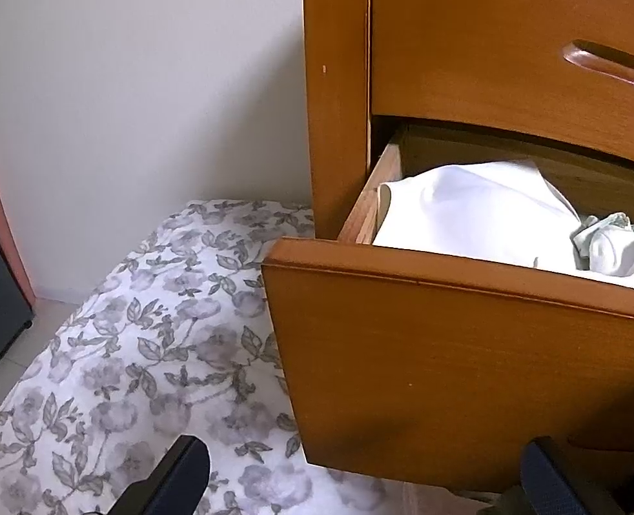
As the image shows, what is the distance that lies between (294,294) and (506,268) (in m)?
0.075

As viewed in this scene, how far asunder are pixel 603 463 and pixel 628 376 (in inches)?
2.88

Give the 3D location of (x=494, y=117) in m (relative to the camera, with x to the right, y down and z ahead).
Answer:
(0.127, -0.110, 0.263)

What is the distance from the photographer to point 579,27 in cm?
20.1

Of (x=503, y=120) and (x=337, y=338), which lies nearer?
(x=337, y=338)

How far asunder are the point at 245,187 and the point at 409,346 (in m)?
0.738

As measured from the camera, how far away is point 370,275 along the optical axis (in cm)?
12.8

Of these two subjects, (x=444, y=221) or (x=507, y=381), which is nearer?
(x=507, y=381)

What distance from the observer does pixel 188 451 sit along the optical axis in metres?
0.093

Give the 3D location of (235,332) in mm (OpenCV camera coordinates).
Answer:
(-105, 93, 494)

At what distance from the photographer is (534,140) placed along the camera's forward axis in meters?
0.355

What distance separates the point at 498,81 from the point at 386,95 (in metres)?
0.084

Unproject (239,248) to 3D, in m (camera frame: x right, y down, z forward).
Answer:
(-0.131, -0.017, 0.662)

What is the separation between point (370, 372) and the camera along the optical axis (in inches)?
6.03

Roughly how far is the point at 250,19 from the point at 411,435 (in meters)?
0.725

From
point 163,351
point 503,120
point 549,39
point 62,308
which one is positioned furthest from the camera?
point 62,308

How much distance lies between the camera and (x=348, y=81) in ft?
0.909

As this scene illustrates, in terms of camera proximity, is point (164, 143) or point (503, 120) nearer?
point (503, 120)

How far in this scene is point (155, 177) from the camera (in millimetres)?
892

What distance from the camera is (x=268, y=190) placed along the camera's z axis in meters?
0.815

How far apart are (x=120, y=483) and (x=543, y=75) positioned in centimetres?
52.1

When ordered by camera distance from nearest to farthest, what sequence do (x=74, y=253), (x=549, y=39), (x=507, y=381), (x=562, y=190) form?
(x=507, y=381)
(x=549, y=39)
(x=562, y=190)
(x=74, y=253)

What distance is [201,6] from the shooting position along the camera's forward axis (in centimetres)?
63.8
